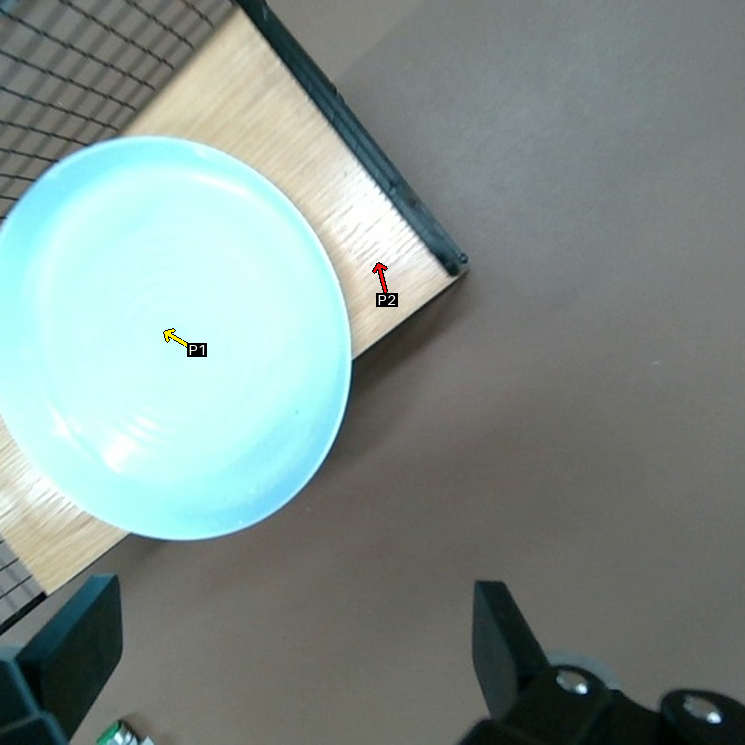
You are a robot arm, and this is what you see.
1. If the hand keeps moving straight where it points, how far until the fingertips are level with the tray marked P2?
12.0 centimetres
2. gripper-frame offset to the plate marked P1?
Left: 7.6 centimetres, up: 6.4 centimetres, forward: 14.6 centimetres
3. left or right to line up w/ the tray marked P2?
Right
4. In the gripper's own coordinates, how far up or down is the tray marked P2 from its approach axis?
Up: 9.6 centimetres
